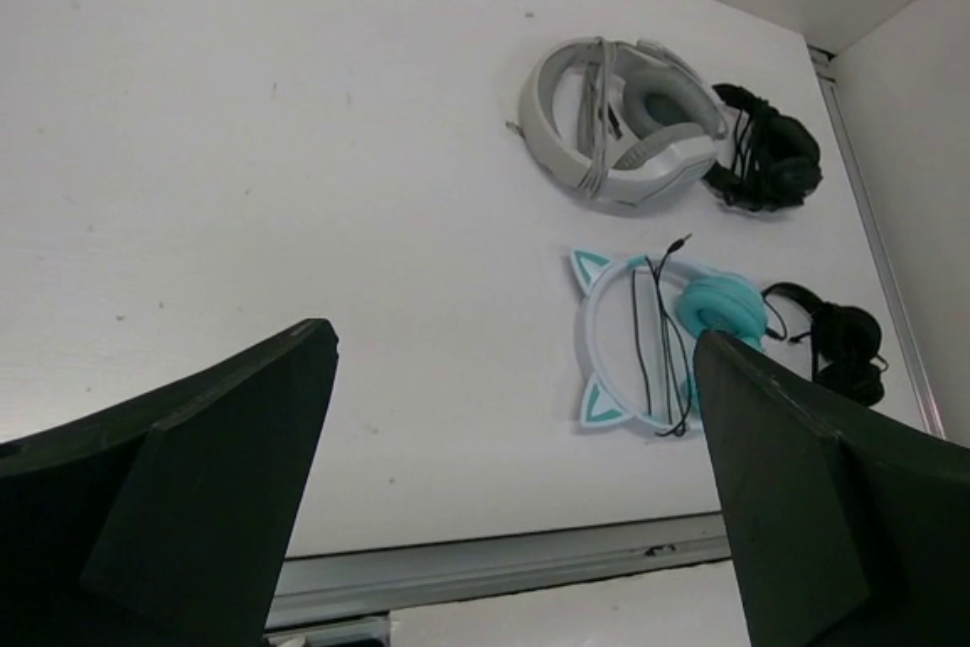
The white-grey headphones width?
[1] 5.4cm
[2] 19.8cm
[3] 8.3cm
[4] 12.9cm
[2]
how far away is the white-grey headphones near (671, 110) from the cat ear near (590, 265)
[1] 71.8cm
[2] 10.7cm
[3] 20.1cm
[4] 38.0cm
[3]
